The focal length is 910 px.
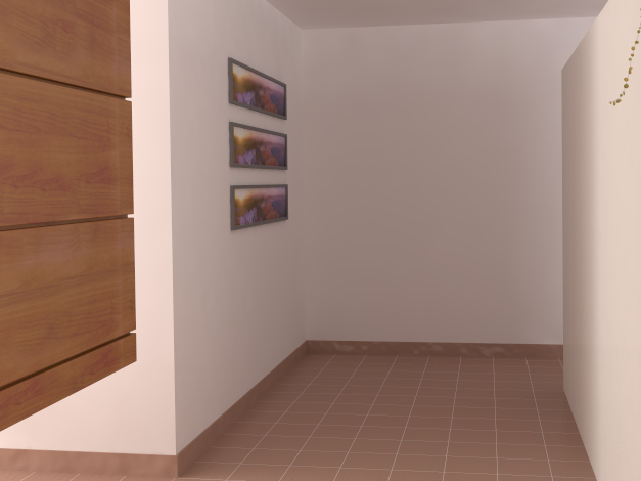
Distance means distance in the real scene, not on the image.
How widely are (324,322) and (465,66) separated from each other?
2.23m

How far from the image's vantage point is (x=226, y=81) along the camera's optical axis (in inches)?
193

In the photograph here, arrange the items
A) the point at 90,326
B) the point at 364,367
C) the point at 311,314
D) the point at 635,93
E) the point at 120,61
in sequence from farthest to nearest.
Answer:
the point at 311,314 → the point at 364,367 → the point at 635,93 → the point at 120,61 → the point at 90,326

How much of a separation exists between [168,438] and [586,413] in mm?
1991

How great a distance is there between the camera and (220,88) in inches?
189

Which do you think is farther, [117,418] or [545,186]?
[545,186]

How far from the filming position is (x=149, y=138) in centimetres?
406

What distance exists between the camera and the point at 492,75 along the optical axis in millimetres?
6691

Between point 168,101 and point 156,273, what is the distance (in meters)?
0.77

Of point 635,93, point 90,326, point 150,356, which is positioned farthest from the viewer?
point 150,356

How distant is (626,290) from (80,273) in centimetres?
182

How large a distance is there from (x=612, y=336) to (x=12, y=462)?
275cm

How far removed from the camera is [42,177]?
2.12 metres

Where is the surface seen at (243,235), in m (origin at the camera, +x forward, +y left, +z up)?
(5.27, 0.44, 0.03)

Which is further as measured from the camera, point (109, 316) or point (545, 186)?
point (545, 186)

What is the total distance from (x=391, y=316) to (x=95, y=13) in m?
4.83

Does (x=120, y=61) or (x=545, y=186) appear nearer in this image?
(x=120, y=61)

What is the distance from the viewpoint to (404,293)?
22.7 feet

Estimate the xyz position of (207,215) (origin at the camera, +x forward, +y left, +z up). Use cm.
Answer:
(458, 57, 13)

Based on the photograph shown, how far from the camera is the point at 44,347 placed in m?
2.14

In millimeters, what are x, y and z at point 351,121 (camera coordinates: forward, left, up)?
(6905, -235, 912)

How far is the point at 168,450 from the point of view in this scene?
4.14m

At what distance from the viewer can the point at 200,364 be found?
4.49 meters
